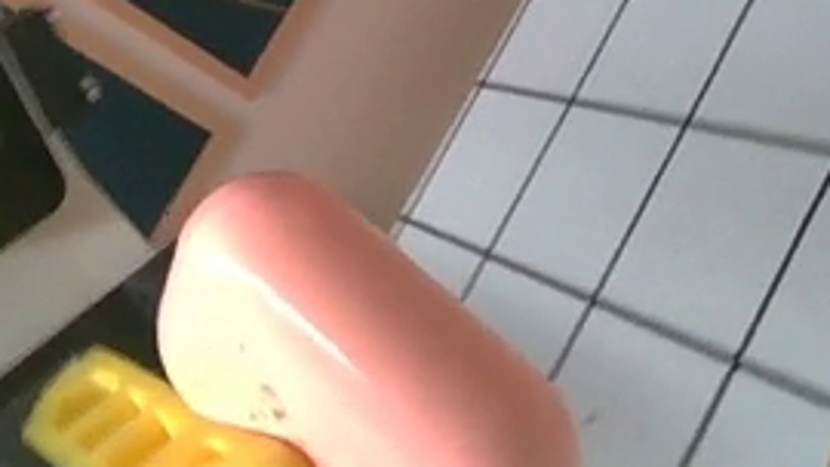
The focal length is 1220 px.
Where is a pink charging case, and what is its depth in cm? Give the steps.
Location: (305, 336)
Endpoints: (299, 448), (450, 294)
Size in pixels = sqrt((450 - 299)**2 + (448 - 294)**2) = 216 px
True size ~ 2.7 cm
Distance from the camera = focal length * true size / size in pixels = 1220 * 2.7 / 216 = 15.2 cm
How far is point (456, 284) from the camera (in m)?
0.691
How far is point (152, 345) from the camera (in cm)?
21.7
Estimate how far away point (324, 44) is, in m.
0.827
